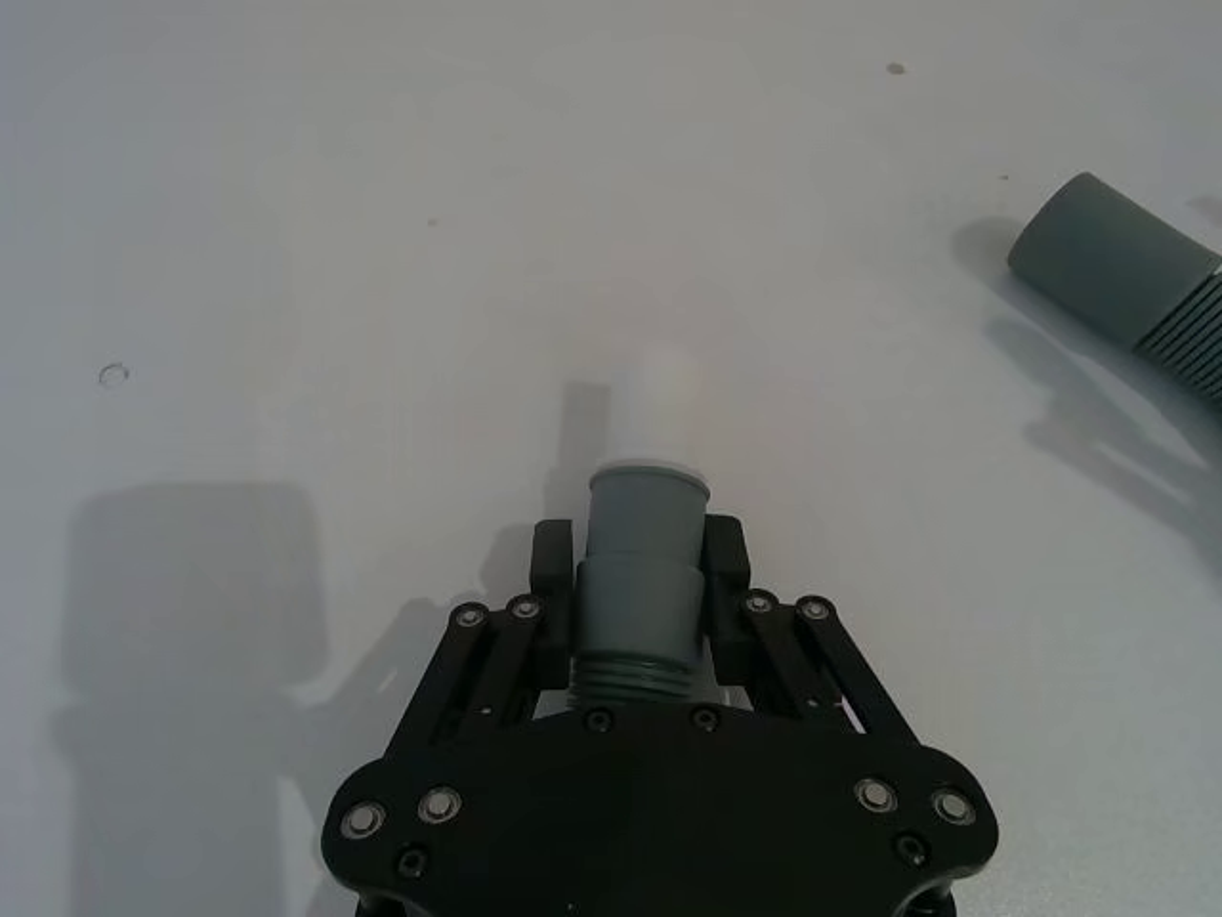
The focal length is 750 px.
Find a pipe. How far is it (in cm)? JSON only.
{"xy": [640, 575], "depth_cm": 15.6}
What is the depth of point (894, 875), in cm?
9.2
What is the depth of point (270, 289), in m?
0.20
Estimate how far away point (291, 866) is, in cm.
15.1
